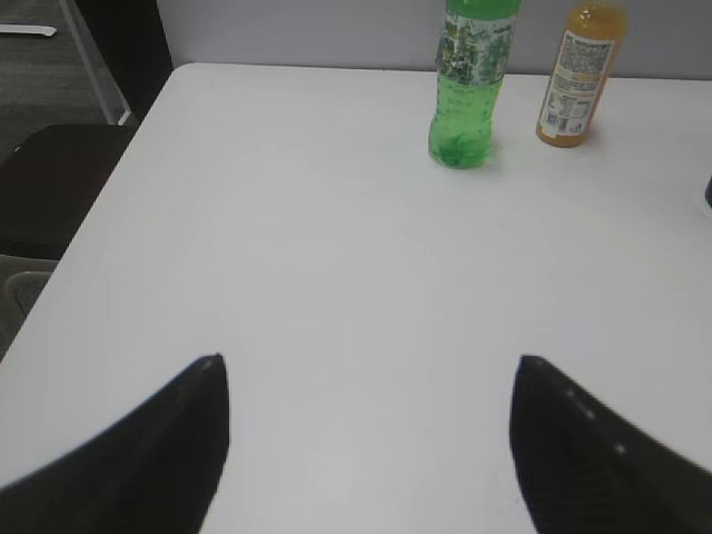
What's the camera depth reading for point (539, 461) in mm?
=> 104
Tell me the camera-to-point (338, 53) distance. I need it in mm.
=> 703
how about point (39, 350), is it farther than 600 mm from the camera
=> No
